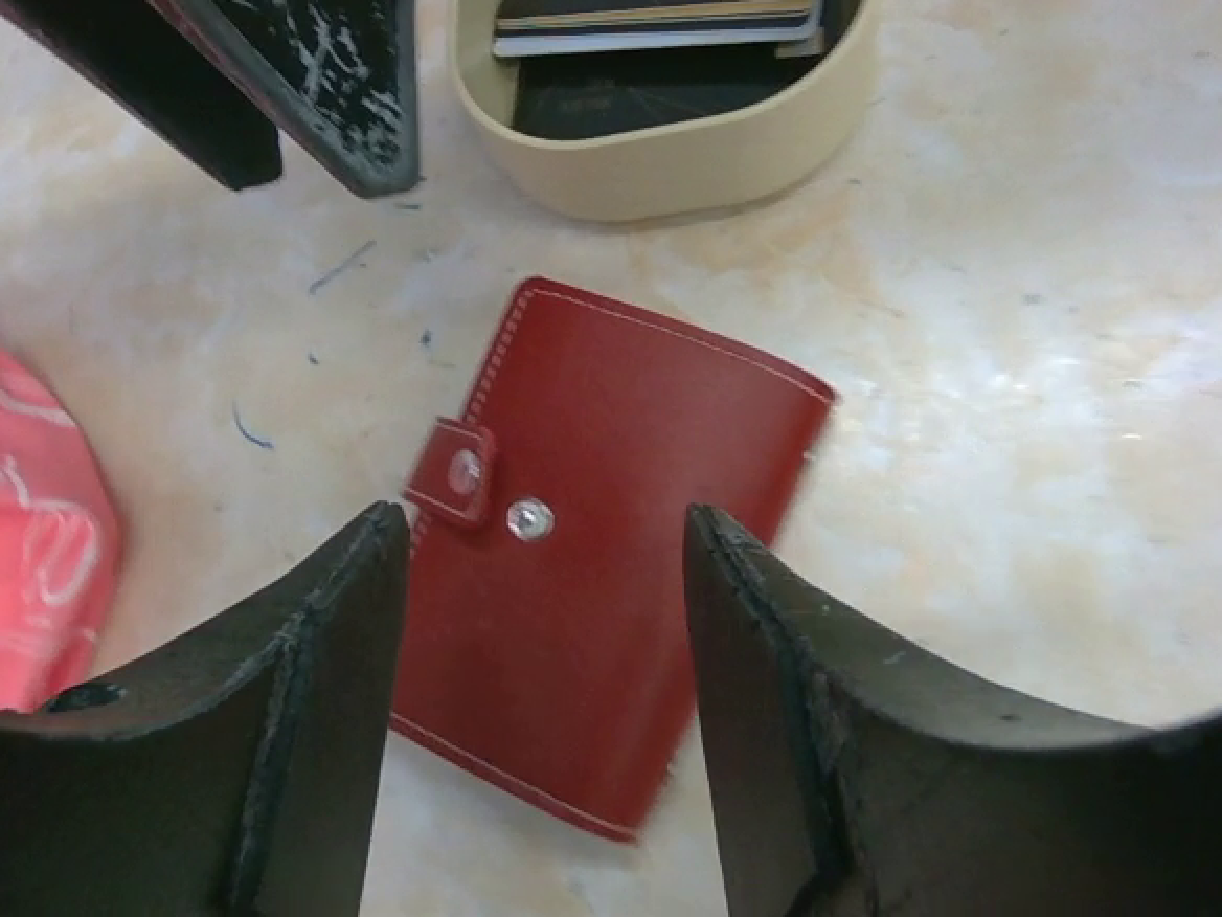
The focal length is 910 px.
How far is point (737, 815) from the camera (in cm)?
11.4
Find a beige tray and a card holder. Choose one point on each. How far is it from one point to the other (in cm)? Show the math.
Beige tray: pixel (714, 162), depth ≈ 20.7 cm
Card holder: pixel (635, 419), depth ≈ 20.0 cm
Offset in the image plane ≈ 6.2 cm
Depth offset = 20.7 − 20.0 = 0.7 cm
Total distance = √(offset in the image plane² + depth offset²) = √(6.2² + 0.7²) = 6.2 cm
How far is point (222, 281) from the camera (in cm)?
28.1
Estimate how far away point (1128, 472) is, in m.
0.19
